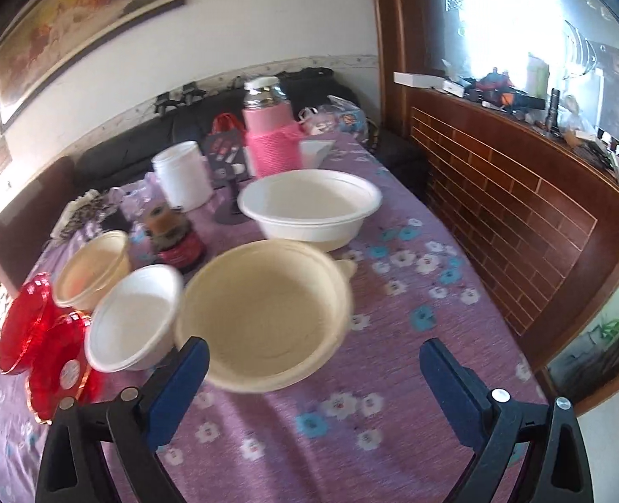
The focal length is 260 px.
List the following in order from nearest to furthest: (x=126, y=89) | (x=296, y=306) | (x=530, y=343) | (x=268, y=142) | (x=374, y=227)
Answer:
1. (x=296, y=306)
2. (x=374, y=227)
3. (x=268, y=142)
4. (x=530, y=343)
5. (x=126, y=89)

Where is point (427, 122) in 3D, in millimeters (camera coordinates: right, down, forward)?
(507, -569, 948)

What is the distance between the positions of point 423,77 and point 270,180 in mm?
1031

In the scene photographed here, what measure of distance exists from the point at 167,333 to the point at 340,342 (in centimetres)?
14.0

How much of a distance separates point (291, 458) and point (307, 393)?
0.054 meters

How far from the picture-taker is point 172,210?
255 millimetres

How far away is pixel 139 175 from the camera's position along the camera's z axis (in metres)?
1.253

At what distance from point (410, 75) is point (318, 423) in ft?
3.991

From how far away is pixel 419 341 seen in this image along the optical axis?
197 millimetres

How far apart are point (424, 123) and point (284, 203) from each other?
995mm

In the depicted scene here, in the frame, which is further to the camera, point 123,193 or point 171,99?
point 171,99

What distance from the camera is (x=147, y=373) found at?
20.0cm

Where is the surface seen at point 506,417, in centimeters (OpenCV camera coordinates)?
(5.8, 4.8, 4.8)

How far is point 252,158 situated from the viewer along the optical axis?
14.28 inches

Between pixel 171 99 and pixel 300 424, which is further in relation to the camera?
pixel 171 99

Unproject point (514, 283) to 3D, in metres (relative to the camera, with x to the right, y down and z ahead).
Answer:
(0.685, 0.097, 0.660)

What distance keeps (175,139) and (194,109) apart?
0.663ft

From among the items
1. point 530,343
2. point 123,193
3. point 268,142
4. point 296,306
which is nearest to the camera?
point 296,306

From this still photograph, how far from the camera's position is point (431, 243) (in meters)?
0.269

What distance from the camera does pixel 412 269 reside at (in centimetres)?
25.1

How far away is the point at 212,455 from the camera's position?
14.4 centimetres

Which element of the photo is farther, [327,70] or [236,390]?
[327,70]

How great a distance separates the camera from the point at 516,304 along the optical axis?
659 mm
